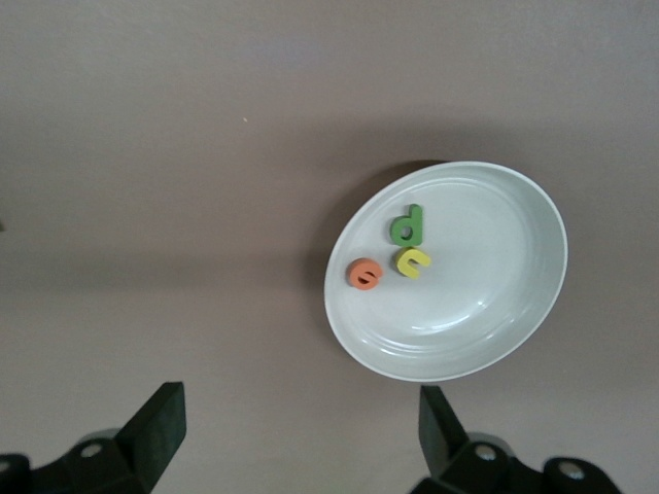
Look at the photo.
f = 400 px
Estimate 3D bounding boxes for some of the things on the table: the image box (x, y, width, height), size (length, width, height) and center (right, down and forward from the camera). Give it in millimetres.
white plate: [324, 162, 243, 220], [195, 190, 22], [94, 27, 329] mm

